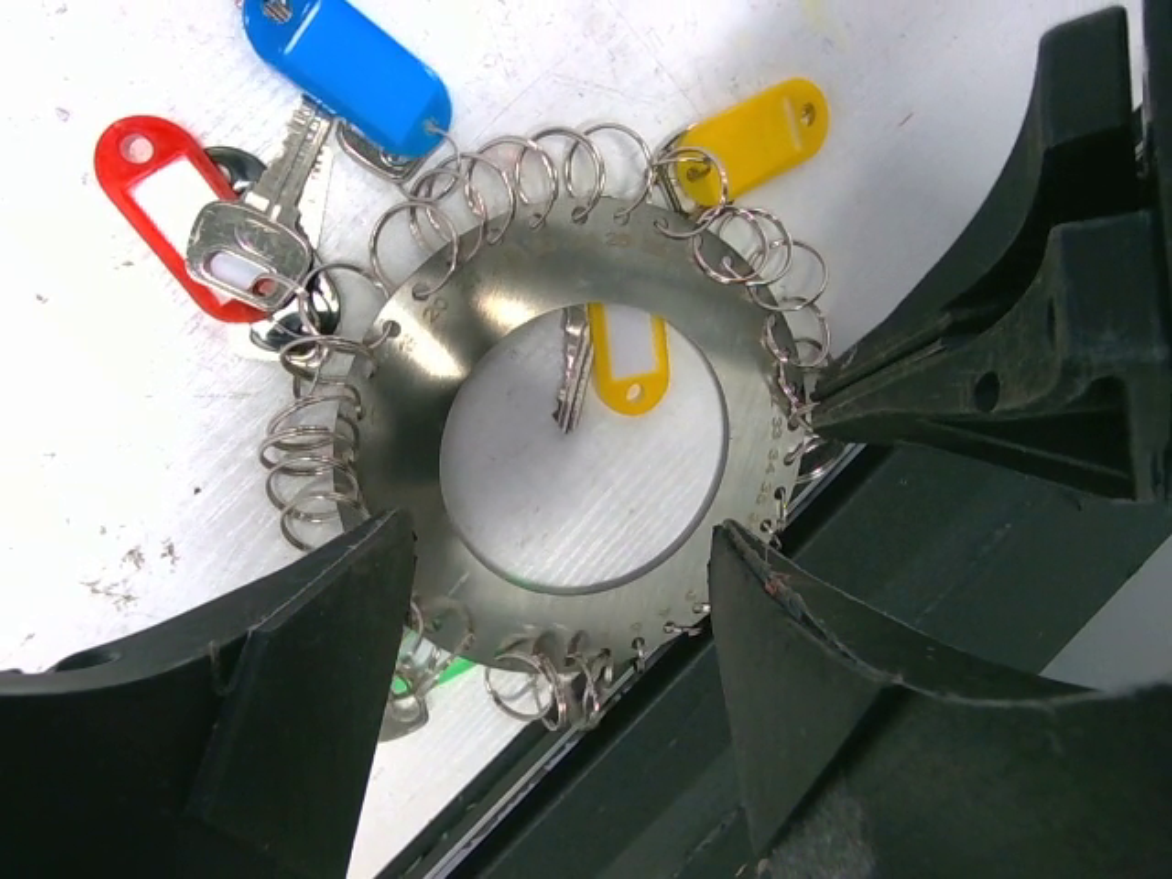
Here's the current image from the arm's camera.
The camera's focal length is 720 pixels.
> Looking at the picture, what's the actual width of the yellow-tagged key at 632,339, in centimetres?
2.2cm
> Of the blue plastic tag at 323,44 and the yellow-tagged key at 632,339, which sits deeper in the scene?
the yellow-tagged key
